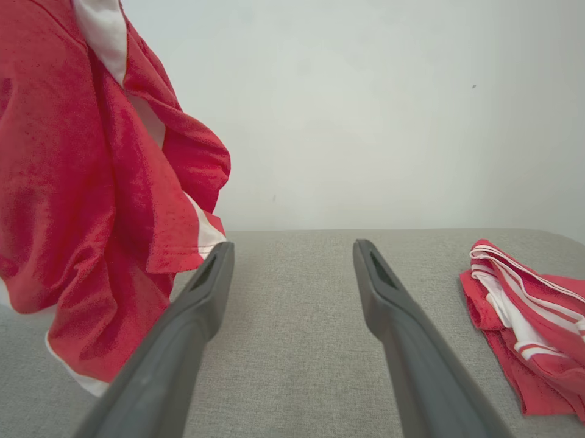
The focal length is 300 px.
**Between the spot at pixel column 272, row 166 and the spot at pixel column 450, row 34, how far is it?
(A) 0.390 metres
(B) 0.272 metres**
(A) 0.390 metres

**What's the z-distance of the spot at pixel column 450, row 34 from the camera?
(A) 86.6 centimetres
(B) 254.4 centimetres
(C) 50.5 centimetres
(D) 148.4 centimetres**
(C) 50.5 centimetres

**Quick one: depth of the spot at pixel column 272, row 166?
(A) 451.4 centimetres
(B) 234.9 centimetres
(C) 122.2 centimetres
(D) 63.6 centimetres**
(D) 63.6 centimetres

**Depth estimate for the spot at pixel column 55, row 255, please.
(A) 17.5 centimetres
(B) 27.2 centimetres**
(A) 17.5 centimetres

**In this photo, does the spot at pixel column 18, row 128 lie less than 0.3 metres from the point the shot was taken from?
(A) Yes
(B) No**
(A) Yes

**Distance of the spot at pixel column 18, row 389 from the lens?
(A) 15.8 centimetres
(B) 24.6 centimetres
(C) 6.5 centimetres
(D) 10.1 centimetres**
(B) 24.6 centimetres

